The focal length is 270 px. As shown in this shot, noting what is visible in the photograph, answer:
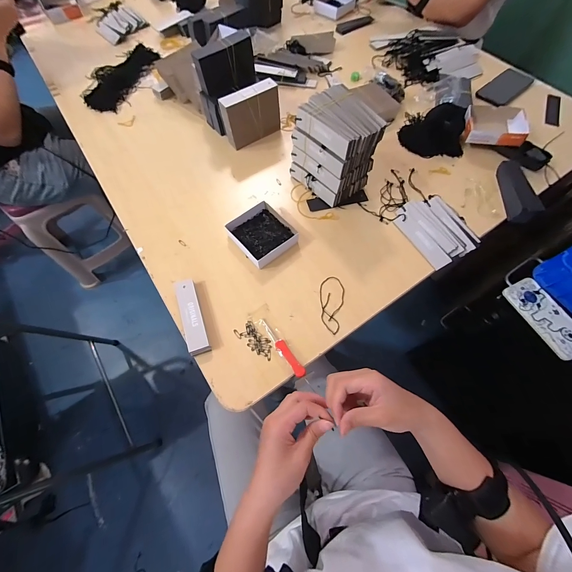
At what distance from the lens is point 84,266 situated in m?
1.205

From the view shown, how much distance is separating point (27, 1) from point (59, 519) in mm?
1774

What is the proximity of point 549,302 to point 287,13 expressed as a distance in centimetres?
114.1

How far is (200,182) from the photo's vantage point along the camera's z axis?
0.592 m

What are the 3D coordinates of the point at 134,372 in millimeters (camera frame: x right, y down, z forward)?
(-629, 358, 1131)

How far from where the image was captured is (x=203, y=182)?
23.24 inches

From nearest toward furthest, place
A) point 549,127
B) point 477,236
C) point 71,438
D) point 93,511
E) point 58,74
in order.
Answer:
1. point 477,236
2. point 549,127
3. point 58,74
4. point 93,511
5. point 71,438

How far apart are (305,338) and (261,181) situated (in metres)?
0.356

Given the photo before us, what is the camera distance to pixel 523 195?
1.722 feet

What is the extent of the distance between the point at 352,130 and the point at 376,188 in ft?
0.545

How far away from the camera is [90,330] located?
4.009 feet

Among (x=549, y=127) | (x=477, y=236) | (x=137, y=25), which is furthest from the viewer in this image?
(x=137, y=25)

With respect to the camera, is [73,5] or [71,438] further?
[71,438]

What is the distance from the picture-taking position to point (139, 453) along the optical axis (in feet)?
3.443

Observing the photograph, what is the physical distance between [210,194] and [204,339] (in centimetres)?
31.7

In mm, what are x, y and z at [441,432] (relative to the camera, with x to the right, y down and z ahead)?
(185, 174, 324)

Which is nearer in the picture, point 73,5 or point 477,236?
point 477,236

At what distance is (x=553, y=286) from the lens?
0.582 m

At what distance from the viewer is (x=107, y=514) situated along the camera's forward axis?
0.960 meters

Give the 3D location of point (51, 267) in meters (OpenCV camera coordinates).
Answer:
(-1.223, -0.096, 1.423)

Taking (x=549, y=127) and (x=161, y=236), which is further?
(x=549, y=127)

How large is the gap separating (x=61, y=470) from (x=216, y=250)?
3.639 feet

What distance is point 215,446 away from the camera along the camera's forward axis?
0.585 m
